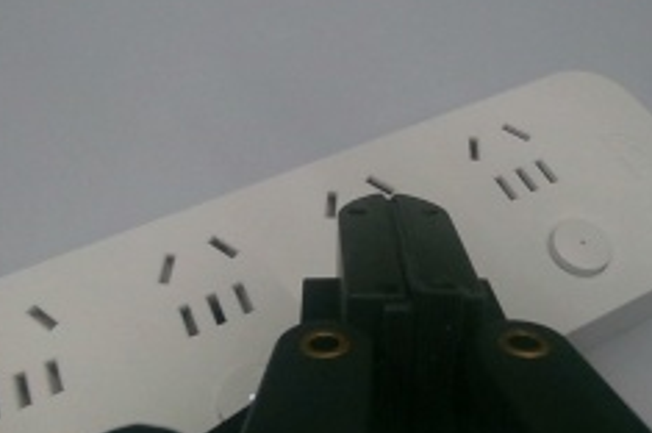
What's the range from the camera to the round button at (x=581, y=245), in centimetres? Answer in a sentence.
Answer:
The round button at (x=581, y=245) sits 14.4 centimetres from the camera.
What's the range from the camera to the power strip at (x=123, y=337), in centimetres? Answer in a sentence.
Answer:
The power strip at (x=123, y=337) sits 13.0 centimetres from the camera.
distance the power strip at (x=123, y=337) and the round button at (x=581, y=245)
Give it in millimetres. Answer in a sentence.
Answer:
The direct distance between the power strip at (x=123, y=337) and the round button at (x=581, y=245) works out to 107 millimetres.
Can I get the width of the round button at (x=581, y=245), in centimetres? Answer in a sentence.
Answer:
To grasp the round button at (x=581, y=245), the gripper must open about 1.4 centimetres.
